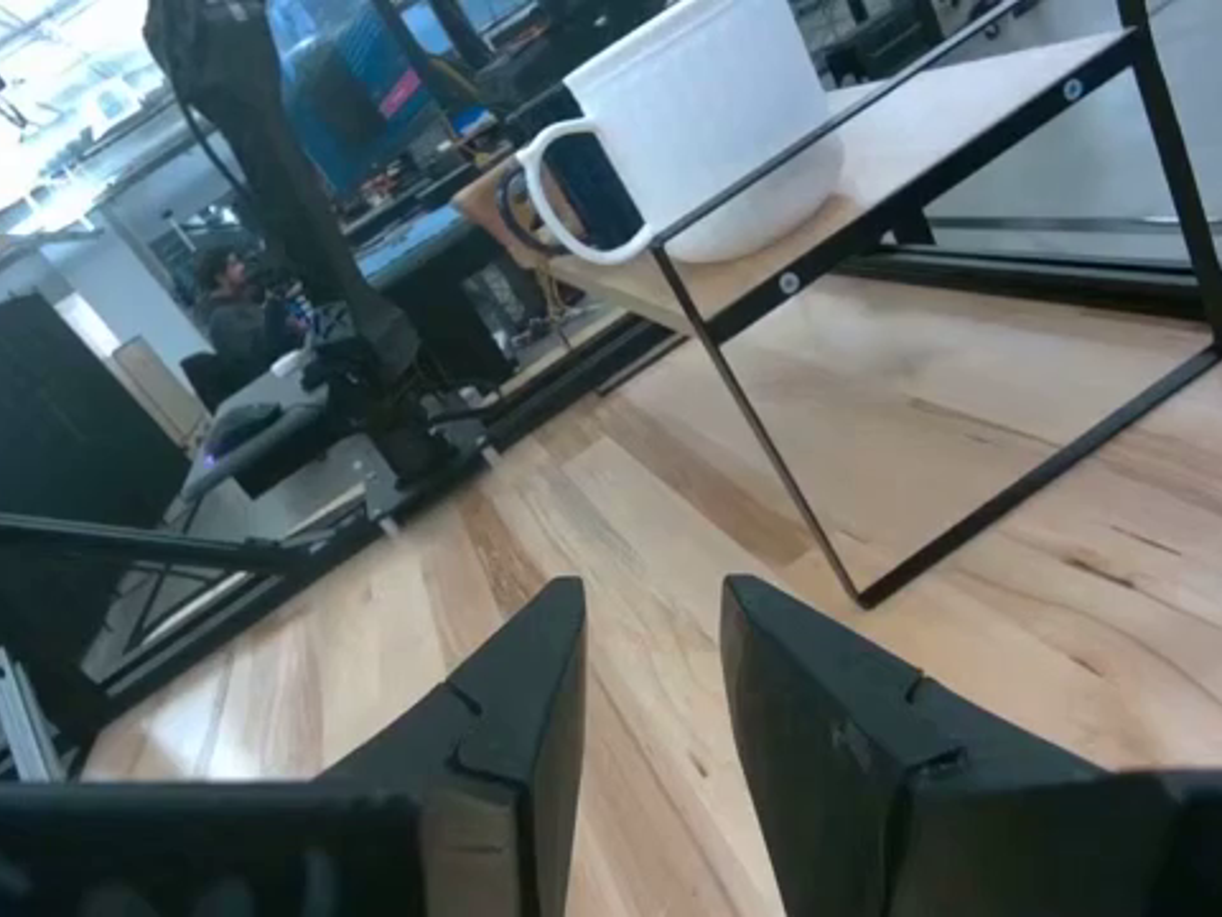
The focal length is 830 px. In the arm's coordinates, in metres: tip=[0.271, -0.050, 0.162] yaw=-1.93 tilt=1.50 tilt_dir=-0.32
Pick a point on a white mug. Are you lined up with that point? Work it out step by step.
White mug: pixel (698, 92)
Spot straight below the gripper: below the image
Gap right in the image ≈ 0.056 m
Gap up in the image ≈ 0.228 m
Image right, in the arm's axes = (cos(yaw), sin(yaw)) = (cos(-1.93), sin(-1.93)) = (-0.352, -0.936)
Image up, in the arm's axes = (-sin(yaw), cos(yaw)) = (0.936, -0.352)
Move = gap right · image right + gap up · image up = 0.056 · (-0.352, -0.936) + 0.228 · (0.936, -0.352) = (0.194, -0.133) m
Target = tip + move = (0.271, -0.050) + (0.194, -0.133) = (0.465, -0.183) m
Length of the move = √(0.194² + (-0.133)²) = 0.235 m
Lined up (within 0.02 m)? 0.235 ≥ 0.02, so no
